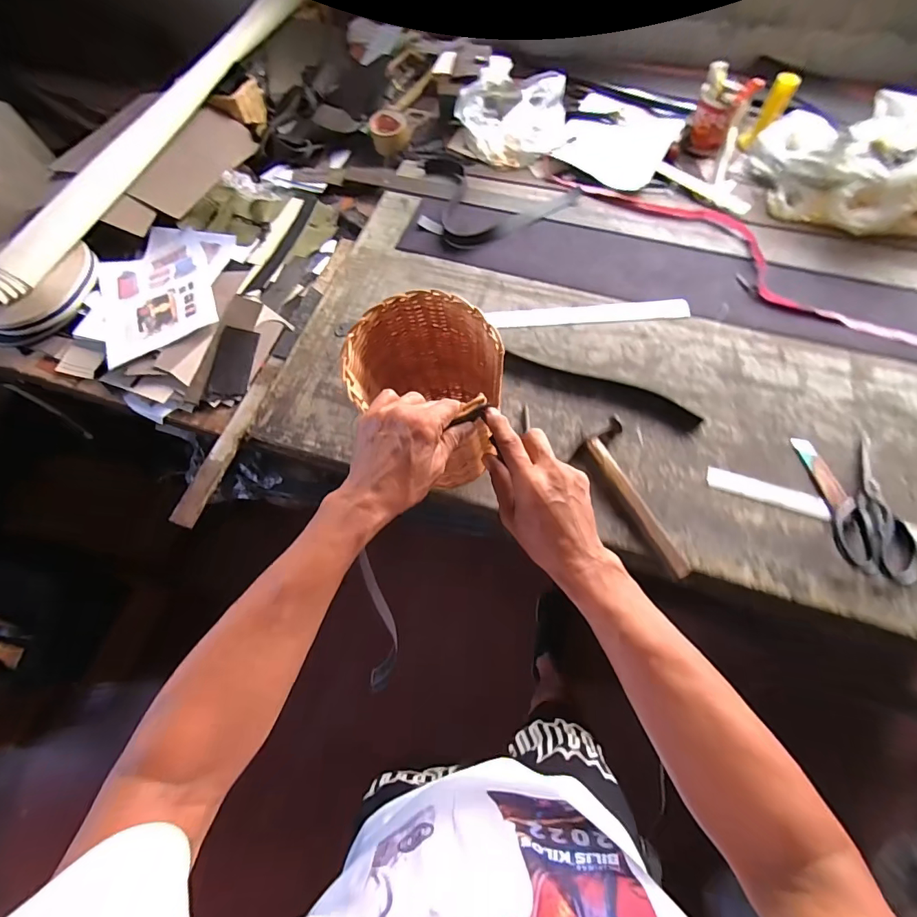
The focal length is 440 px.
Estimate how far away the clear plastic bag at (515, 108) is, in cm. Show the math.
Endpoints: (453, 112), (565, 112)
Actual size ≈ 24.4 cm
Apparent size = 565 - 453 = 112 px
Depth = focal length * actual size / apparent size = 440 * 24.4 / 112 = 95.9 cm
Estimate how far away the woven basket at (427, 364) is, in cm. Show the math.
Endpoints: (436, 291), (436, 488)
Actual size ≈ 23.1 cm
Apparent size = 488 - 291 = 197 px
Depth = focal length * actual size / apparent size = 440 * 23.1 / 197 = 51.6 cm
